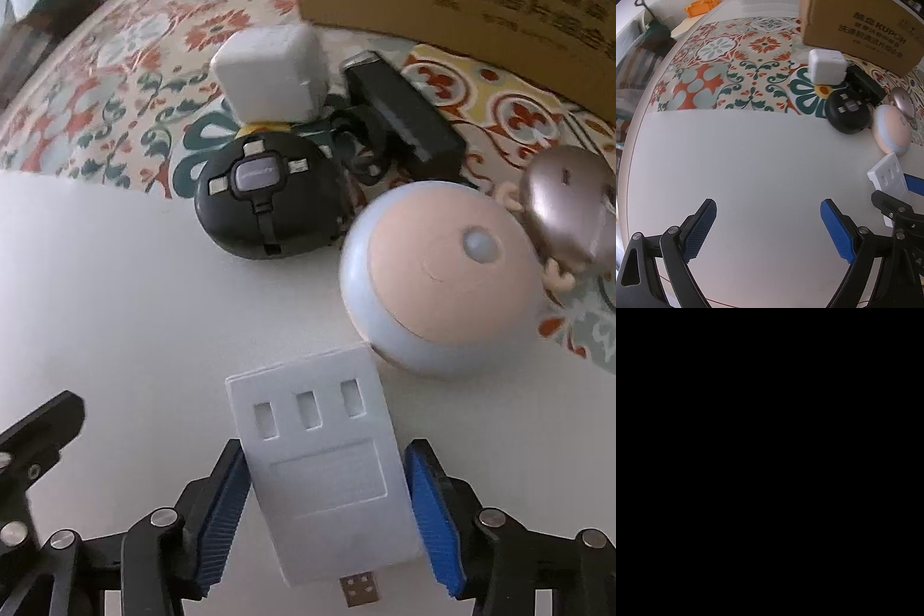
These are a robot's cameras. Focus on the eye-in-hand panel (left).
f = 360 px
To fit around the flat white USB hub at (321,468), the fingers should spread 48 millimetres.
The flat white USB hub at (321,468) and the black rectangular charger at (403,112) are 133 millimetres apart.
